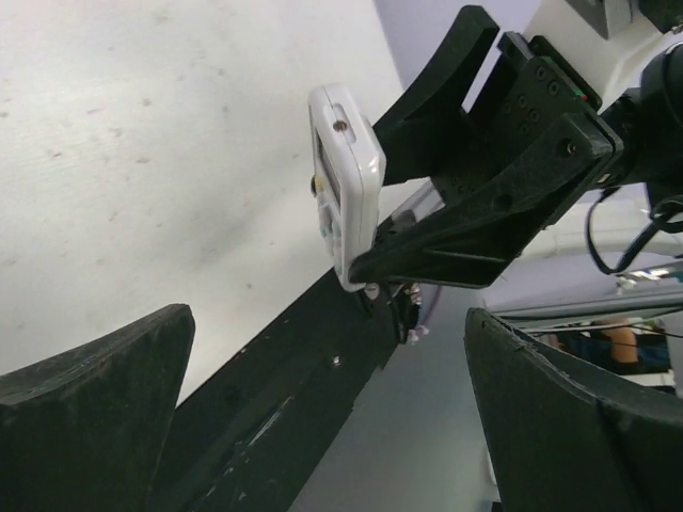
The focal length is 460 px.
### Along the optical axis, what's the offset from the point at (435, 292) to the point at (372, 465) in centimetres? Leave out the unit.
-21.3

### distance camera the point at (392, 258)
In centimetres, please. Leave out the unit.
21.9

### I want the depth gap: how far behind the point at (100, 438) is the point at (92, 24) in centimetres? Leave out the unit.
20.7

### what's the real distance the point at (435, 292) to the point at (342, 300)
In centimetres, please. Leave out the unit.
25.5

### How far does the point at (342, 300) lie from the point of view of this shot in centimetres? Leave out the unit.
48.4

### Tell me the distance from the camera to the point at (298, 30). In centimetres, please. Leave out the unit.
50.1

